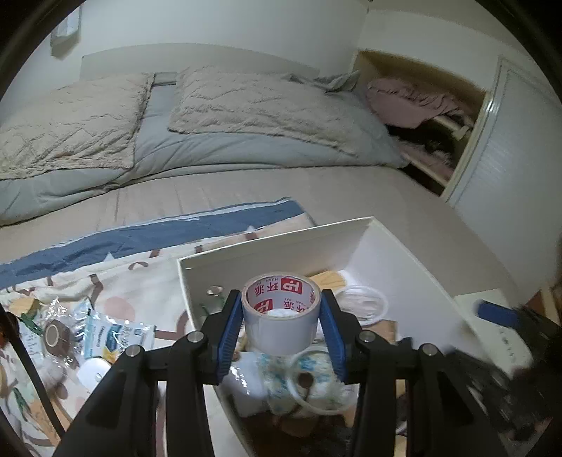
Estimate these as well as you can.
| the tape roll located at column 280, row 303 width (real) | 4 centimetres |
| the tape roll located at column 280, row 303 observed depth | 14 centimetres |
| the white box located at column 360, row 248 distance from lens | 33 centimetres |
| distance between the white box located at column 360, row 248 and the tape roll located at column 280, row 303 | 23 centimetres |
